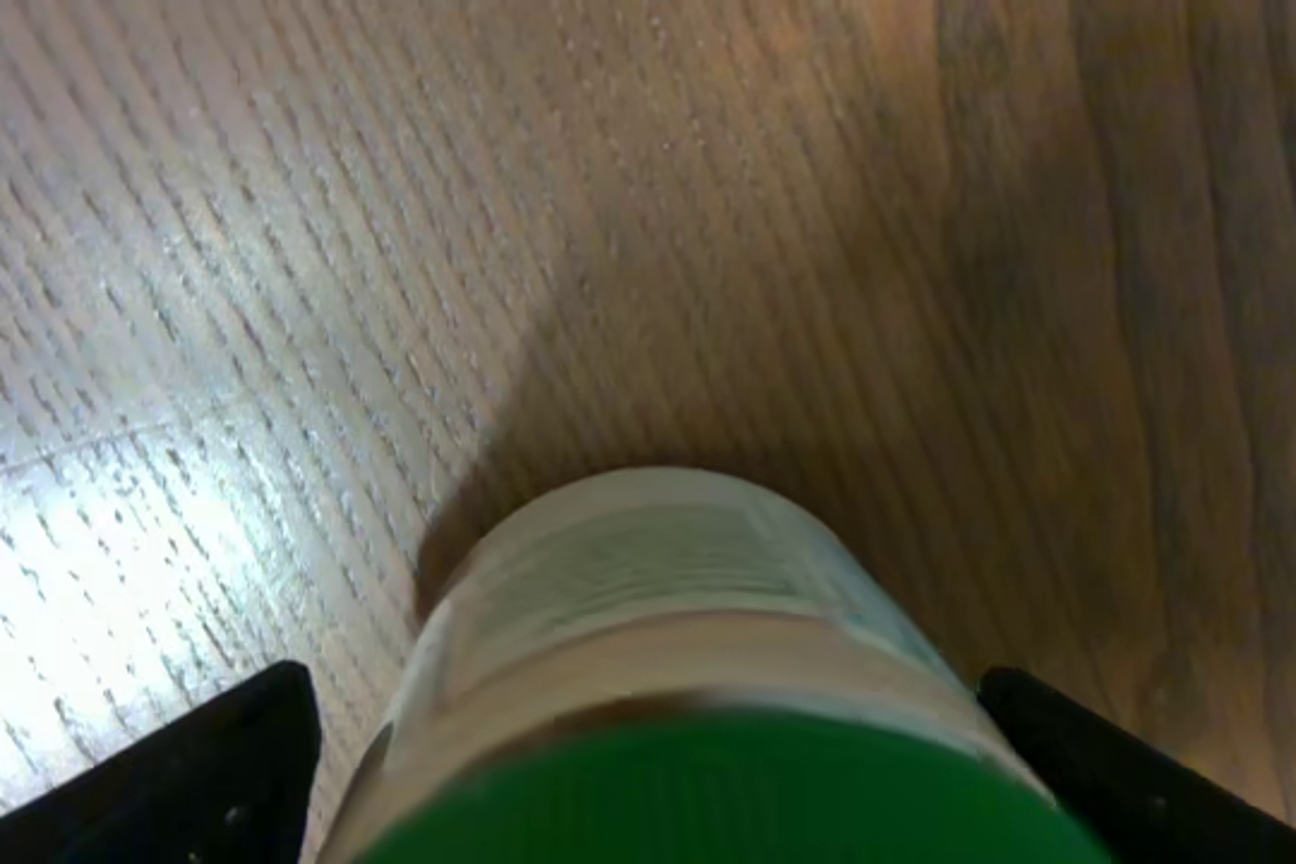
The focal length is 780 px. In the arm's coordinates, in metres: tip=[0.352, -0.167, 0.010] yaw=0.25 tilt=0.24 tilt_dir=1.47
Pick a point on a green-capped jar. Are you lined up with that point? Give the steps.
Green-capped jar: at (656, 565)
Where the gripper would land: (618, 628)
Error right in the image ≈ 0.003 m
Error up in the image ≈ 0.022 m
Image right, in the arm's axes = (cos(yaw), sin(yaw)) = (cos(0.25), sin(0.25)) = (0.969, 0.247)
Image up, in the arm's axes = (-sin(yaw), cos(yaw)) = (-0.247, 0.969)
Move = error right * image right + error up * image up = 0.003 * (0.969, 0.247) + 0.022 * (-0.247, 0.969) = (-0.003, 0.022) m
New position = tip + move = (0.352, -0.167) + (-0.003, 0.022) = (0.349, -0.145) m
Length of the move = sqrt((-0.003)^2 + 0.022^2) = 0.022 m
Lined up (within 0.02 m)? 0.022 >= 0.02, so no
